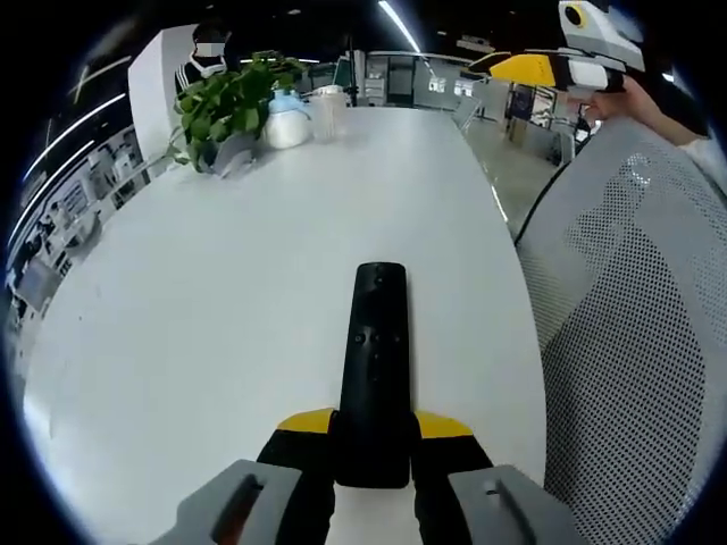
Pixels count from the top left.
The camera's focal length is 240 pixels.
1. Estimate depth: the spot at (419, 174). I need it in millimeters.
The spot at (419, 174) sits about 328mm away.
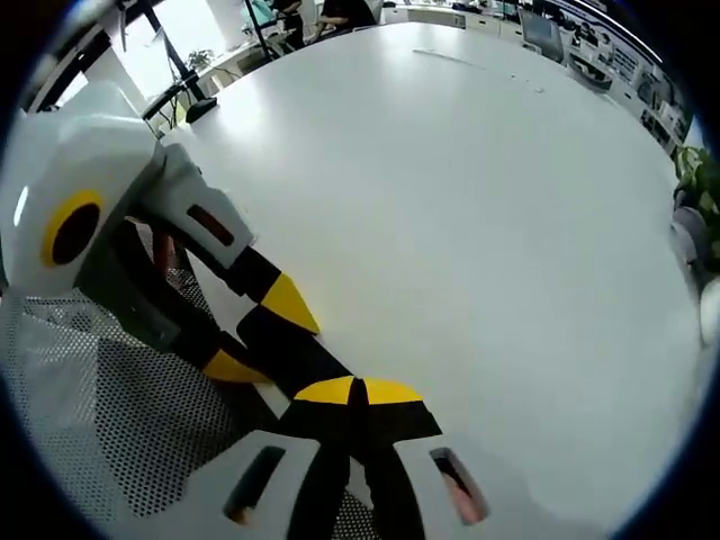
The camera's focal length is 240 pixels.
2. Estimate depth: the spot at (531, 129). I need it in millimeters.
The spot at (531, 129) sits about 211mm away.
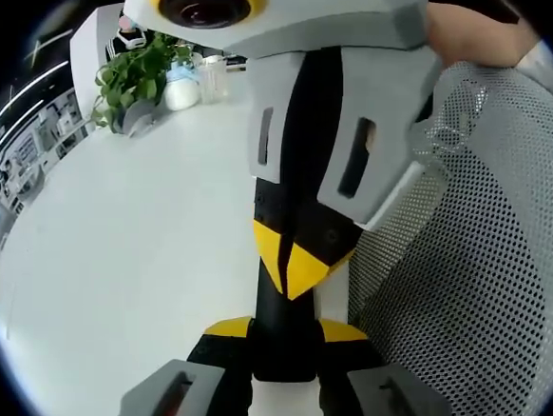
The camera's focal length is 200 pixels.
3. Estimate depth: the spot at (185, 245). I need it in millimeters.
The spot at (185, 245) sits about 175mm away.
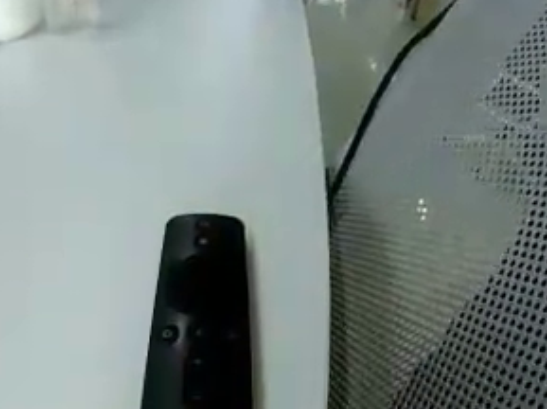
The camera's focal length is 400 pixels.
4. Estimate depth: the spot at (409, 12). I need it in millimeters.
The spot at (409, 12) sits about 4107mm away.
